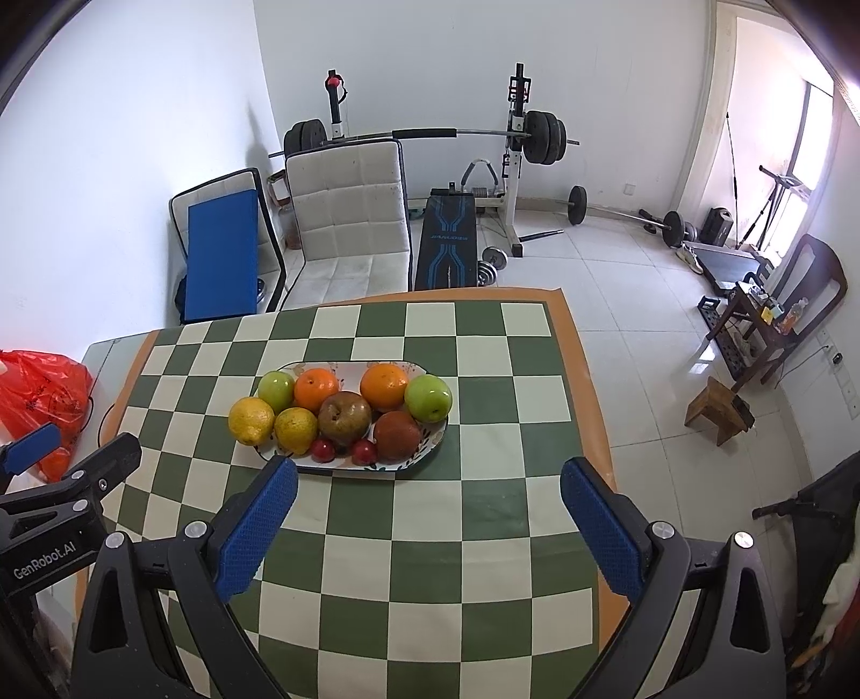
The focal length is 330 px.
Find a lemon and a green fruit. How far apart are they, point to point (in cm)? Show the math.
Lemon: at (252, 416), depth: about 35.5 cm
Green fruit: at (428, 394), depth: about 37.8 cm
Difference across the image: about 21.3 cm
Depth difference = 37.8 - 35.5 = 2.3 cm
Total distance = sqrt(difference across the image^2 + depth difference^2) = sqrt(21.3^2 + 2.3^2) = 21.4 cm
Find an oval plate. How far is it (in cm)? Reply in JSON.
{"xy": [348, 372], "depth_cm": 46.0}
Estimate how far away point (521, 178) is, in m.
1.996
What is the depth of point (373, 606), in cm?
29.5
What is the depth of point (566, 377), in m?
0.462
